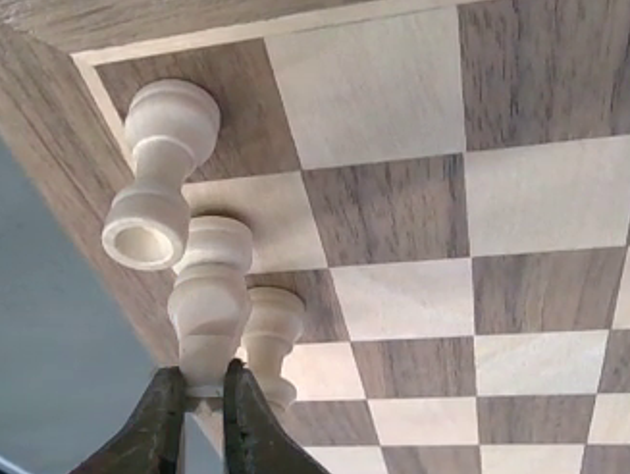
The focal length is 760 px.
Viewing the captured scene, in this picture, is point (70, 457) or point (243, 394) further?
point (70, 457)

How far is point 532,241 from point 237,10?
0.077 metres

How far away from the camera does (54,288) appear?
224 millimetres

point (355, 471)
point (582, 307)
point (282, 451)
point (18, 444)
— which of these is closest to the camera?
point (282, 451)

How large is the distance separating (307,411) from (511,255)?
89 mm

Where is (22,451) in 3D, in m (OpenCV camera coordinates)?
(-0.132, 0.097, 0.324)

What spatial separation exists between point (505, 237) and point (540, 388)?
0.064 metres

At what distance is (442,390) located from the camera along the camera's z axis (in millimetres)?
207

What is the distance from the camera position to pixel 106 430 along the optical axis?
0.302 meters

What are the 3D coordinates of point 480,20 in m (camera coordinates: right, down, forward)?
(0.025, -0.033, 0.119)

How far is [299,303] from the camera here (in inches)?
6.97

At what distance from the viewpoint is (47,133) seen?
141 millimetres

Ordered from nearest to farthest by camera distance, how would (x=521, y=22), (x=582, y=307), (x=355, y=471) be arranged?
(x=521, y=22) < (x=582, y=307) < (x=355, y=471)

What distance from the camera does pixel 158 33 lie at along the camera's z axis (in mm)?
122

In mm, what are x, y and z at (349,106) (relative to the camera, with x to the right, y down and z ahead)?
(6, -22, 132)

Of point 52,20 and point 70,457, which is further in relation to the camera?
point 70,457

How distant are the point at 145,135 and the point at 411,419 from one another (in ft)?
0.431

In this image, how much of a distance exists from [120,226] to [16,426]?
0.229m

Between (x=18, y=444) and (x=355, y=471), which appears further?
(x=18, y=444)

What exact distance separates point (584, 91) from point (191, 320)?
0.256 feet

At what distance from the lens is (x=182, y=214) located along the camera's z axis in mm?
116

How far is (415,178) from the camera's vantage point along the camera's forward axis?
0.145 meters

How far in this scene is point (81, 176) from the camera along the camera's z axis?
15.0 centimetres
